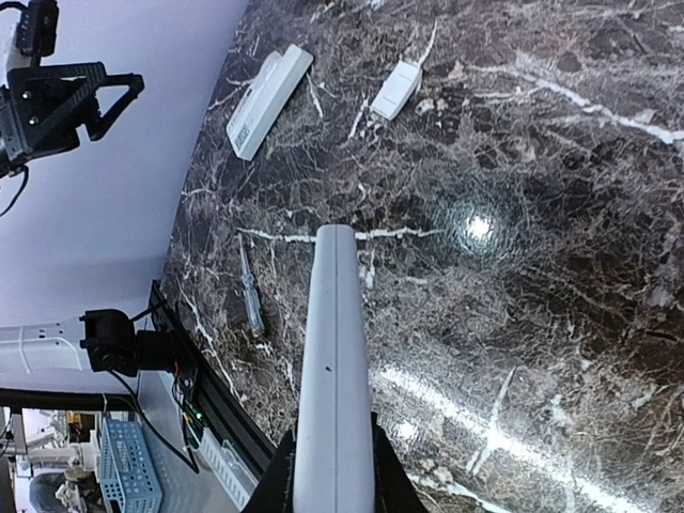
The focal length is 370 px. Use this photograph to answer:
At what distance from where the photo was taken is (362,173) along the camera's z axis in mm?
290

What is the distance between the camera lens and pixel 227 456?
38.2 centimetres

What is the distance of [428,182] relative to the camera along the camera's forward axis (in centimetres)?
24.3

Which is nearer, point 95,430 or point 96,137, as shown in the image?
point 96,137

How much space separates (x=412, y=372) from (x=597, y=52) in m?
0.238

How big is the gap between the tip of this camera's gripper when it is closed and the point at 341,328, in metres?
0.033

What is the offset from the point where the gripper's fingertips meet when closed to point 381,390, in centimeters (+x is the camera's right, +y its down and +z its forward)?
(3.4, 4.2, 15.3)

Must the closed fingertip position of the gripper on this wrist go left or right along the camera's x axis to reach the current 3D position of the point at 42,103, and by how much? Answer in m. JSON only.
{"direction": "left", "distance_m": 0.211}

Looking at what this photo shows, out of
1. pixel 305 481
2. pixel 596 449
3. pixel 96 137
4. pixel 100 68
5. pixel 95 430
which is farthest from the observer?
pixel 95 430

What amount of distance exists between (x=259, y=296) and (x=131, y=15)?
0.579 m

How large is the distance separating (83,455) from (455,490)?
4.415 feet

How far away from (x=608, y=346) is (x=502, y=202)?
0.338ft

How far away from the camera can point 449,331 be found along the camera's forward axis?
0.706 ft

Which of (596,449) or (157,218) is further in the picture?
(157,218)

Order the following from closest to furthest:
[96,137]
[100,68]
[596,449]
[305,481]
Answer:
[305,481], [596,449], [100,68], [96,137]

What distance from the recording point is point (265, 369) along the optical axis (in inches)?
13.87

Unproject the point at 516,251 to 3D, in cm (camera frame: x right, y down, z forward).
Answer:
(10.5, -0.3, 19.1)

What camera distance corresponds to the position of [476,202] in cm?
21.4

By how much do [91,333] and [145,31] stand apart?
533mm

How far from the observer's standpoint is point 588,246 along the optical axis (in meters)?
0.160

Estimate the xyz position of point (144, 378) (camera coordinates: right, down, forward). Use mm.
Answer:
(-389, 252, 665)

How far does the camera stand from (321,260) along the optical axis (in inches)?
5.08

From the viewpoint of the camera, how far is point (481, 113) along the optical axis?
0.710 feet

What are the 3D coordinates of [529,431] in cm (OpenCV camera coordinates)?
(10.9, 9.6, 16.6)

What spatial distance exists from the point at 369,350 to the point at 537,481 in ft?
0.485

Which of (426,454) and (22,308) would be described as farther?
(22,308)

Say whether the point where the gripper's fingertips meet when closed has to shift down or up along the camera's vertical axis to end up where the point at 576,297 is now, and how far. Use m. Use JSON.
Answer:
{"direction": "up", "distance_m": 0.031}
